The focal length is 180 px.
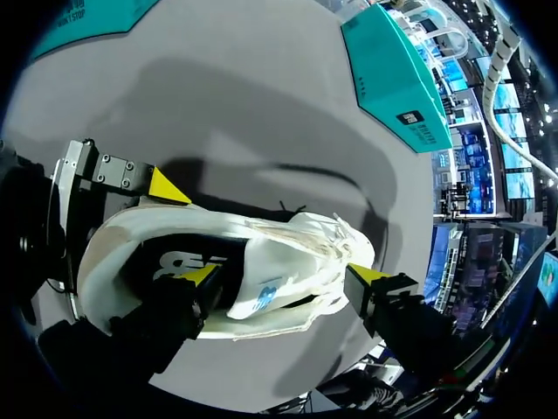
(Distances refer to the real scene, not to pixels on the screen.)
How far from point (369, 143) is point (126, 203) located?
0.378 m

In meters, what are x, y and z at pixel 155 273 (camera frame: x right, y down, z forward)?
(-0.089, 0.047, 0.107)

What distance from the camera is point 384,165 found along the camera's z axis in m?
0.335

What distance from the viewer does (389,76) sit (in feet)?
0.719

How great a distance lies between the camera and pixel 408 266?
0.436m

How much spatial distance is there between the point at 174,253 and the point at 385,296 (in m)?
0.133

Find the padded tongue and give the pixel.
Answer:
(273,293)

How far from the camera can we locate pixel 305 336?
0.235 metres

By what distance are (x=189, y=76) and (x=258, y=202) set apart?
16.5 centimetres

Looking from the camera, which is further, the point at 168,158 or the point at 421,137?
the point at 421,137

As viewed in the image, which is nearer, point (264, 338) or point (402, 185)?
point (264, 338)

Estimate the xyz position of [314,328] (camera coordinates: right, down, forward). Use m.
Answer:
(0.055, 0.187, 0.244)

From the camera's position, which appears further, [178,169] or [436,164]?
[436,164]

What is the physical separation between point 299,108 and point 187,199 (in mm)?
184

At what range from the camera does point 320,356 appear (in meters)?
0.257

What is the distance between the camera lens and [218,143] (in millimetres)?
171

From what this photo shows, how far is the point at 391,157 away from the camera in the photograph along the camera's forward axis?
1.166 feet

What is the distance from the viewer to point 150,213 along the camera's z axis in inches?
3.52
